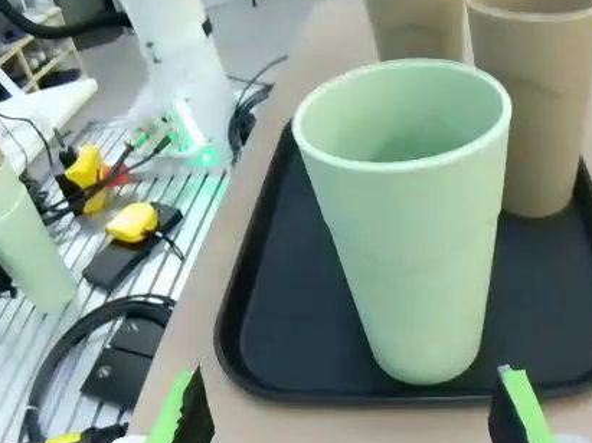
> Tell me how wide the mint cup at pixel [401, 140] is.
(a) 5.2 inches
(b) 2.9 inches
b
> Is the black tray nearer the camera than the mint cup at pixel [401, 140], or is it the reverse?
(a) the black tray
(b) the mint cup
b
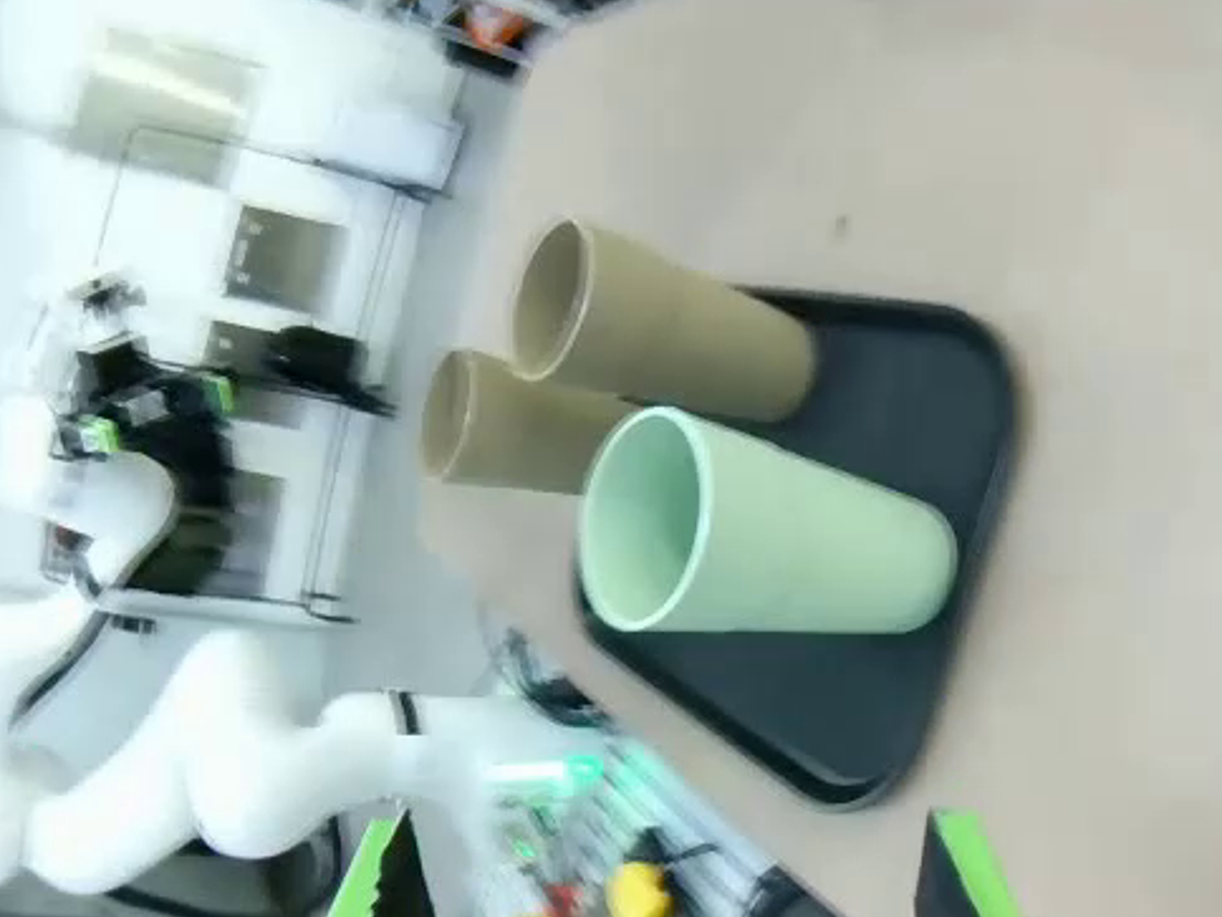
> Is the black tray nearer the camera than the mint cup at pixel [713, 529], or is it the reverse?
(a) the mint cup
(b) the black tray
a
